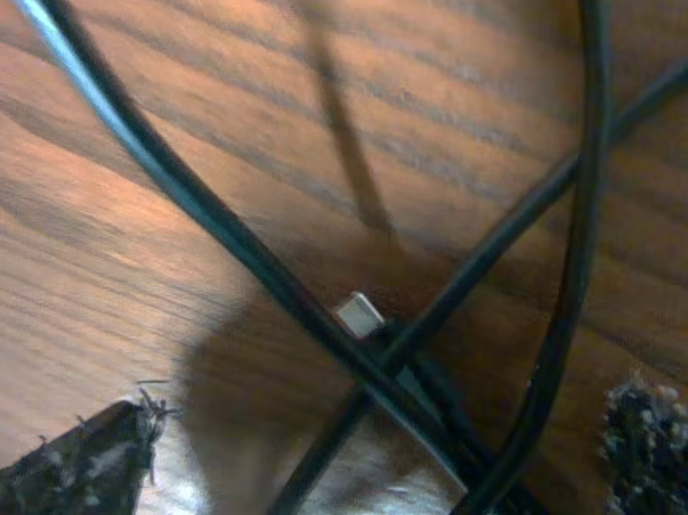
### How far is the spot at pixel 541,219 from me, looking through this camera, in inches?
about 4.0 inches

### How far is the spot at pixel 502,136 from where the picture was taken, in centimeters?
about 10.3 centimeters

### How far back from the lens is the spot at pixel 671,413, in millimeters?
about 83 millimeters

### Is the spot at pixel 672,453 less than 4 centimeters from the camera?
no

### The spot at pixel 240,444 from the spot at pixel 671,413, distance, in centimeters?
about 8.2 centimeters

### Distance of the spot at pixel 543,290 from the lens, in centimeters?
about 10.0 centimeters

